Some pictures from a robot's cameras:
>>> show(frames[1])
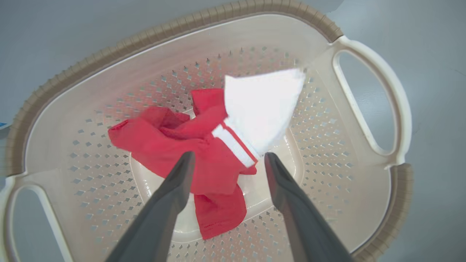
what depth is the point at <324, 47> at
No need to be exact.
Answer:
Depth: 5in.
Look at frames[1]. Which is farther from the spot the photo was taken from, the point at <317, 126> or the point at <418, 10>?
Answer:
My answer is the point at <418, 10>.
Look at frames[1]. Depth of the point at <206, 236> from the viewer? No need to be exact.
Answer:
Looks like 9in.
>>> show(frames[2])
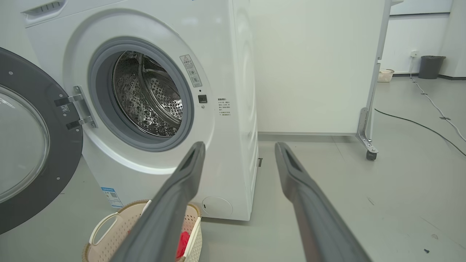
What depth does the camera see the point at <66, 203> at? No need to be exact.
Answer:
The depth is 31in.
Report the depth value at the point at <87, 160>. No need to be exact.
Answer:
It's about 24in away.
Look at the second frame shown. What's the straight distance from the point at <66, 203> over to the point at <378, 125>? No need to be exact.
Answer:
The distance is about 74in.
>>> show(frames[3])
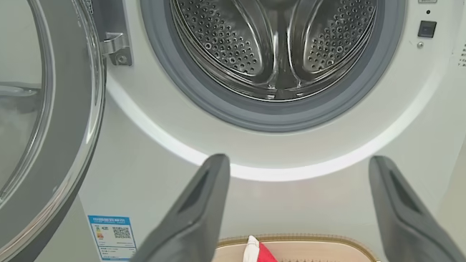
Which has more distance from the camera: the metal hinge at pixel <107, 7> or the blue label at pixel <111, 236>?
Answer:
The farther one is the blue label.
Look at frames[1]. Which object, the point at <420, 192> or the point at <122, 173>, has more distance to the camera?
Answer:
The point at <420, 192> sits farther back.
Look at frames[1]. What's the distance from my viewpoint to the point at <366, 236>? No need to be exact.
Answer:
Roughly 5in from the viewpoint.
